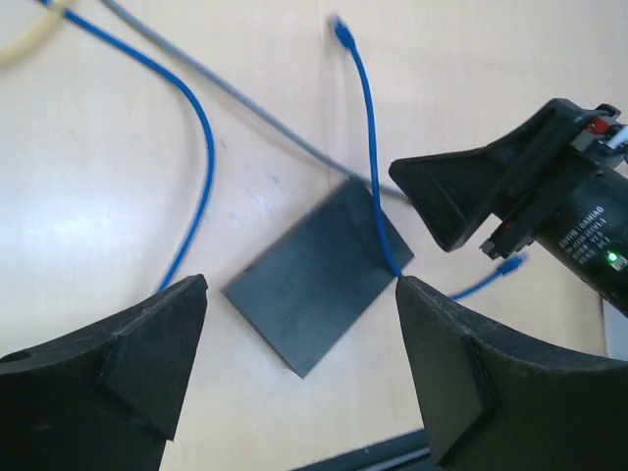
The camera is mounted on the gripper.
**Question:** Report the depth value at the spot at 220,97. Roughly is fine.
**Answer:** About 329 millimetres.

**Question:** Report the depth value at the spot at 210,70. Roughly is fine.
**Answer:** About 327 millimetres.

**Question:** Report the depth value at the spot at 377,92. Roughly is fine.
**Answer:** About 397 millimetres.

